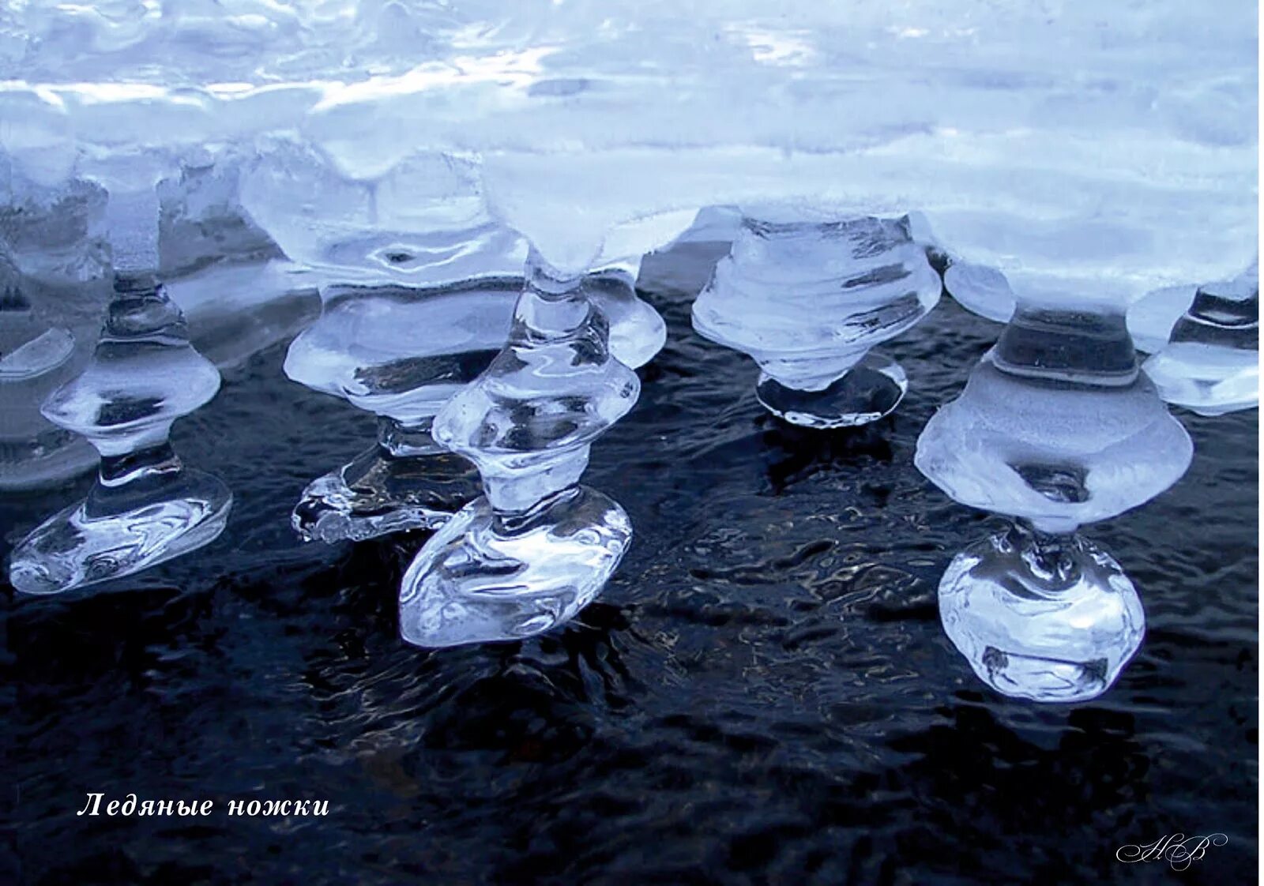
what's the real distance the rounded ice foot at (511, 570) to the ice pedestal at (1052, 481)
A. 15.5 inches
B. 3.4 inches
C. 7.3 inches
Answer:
C
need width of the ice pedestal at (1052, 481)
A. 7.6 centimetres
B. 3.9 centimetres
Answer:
A
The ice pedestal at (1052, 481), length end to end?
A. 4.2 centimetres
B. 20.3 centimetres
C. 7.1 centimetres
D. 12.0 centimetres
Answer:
D
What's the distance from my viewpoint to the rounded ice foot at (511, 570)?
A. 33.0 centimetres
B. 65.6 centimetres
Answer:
B
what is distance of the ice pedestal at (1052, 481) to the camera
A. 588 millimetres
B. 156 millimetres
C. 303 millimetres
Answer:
A
